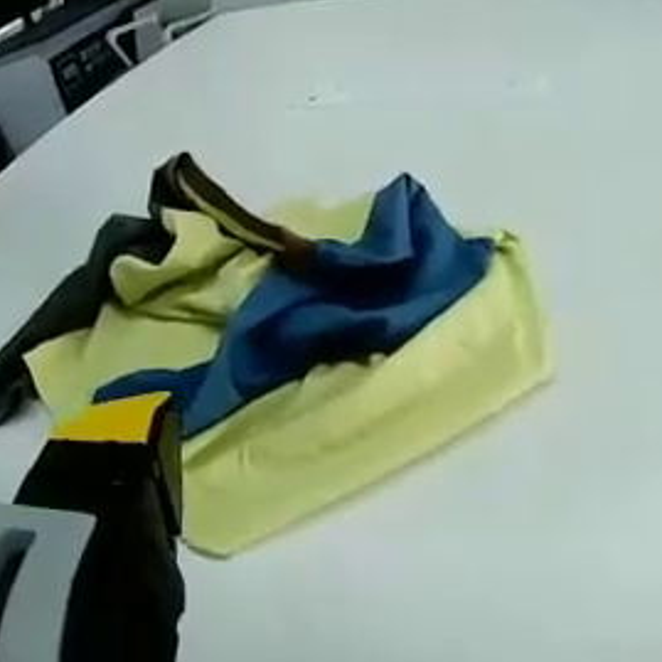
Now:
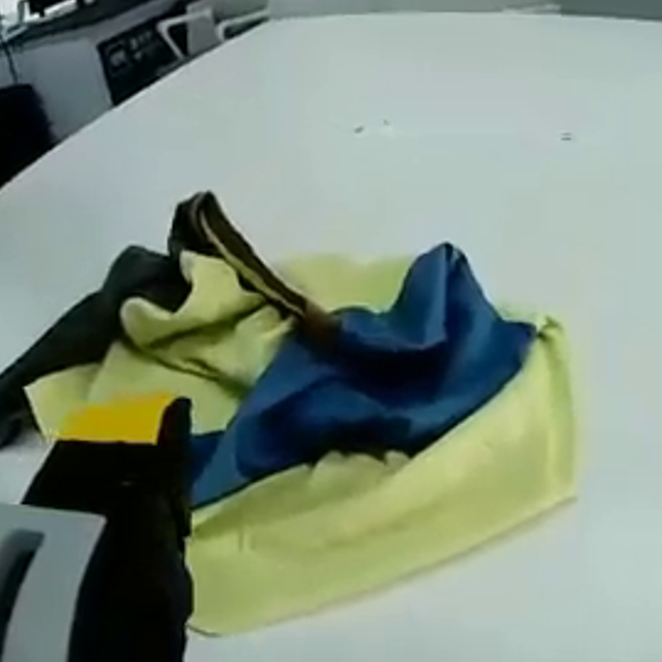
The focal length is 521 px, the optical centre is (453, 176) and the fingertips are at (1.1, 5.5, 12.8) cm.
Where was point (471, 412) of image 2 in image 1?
[441, 311]
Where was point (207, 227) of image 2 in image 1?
[185, 185]
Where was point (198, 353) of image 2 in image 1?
[184, 299]
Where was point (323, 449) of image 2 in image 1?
[310, 362]
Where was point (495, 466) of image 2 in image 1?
[472, 365]
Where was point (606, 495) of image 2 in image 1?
[578, 380]
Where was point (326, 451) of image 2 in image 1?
[313, 365]
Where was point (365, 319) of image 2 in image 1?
[337, 245]
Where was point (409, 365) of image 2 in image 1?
[380, 278]
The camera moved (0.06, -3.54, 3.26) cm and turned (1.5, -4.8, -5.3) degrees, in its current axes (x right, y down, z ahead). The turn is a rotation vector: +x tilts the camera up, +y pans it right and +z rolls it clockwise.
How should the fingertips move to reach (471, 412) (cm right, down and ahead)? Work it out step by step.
Same point in image 1: (441, 311)
Lens distortion: too large to triangulate
Estimated depth ≈ 23.5 cm
Right of the camera ≈ 0.9 cm
Down from the camera ≈ 11.5 cm
Offset = (right, down, depth) − fingertips = (0.9, 11.5, 23.5) − (1.1, 5.5, 12.8) = (-0.2, 6.0, 10.7) cm
Is that point where the fingertips would close? no
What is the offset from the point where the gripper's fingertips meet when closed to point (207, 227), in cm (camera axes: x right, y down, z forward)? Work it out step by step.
Same point in image 1: (185, 185)
Lens distortion: too large to triangulate
Estimated depth ≈ 31.6 cm
Right of the camera ≈ -16.2 cm
Down from the camera ≈ 3.4 cm
Offset = (right, down, depth) − fingertips = (-16.2, 3.4, 31.6) − (1.1, 5.5, 12.8) = (-17.3, -2.1, 18.8) cm
Is that point where the fingertips would close? no
